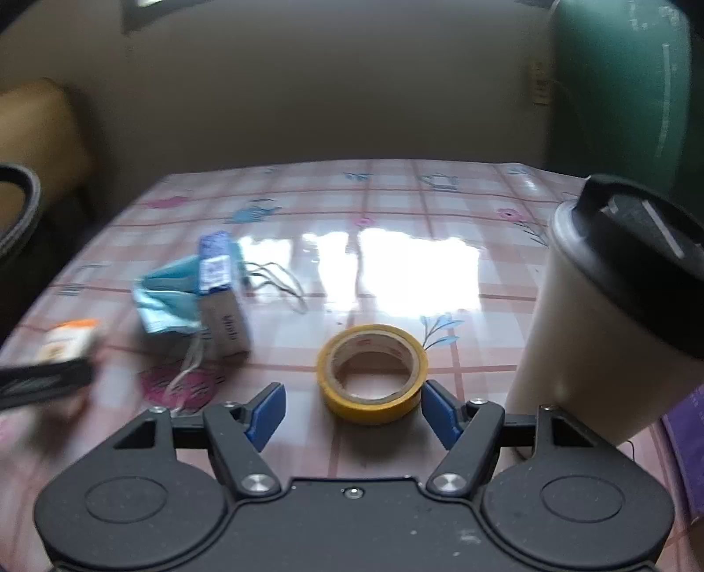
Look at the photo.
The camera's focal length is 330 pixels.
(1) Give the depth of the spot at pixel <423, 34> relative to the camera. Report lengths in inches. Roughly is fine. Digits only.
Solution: 28
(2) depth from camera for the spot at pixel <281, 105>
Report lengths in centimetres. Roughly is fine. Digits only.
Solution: 85
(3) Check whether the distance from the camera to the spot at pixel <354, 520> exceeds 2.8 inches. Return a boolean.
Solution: false
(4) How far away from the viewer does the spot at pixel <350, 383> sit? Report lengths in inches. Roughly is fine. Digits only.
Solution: 7
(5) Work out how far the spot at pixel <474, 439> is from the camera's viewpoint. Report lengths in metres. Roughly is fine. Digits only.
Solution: 0.07
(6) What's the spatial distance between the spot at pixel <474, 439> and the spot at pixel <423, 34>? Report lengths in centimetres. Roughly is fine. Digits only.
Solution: 109
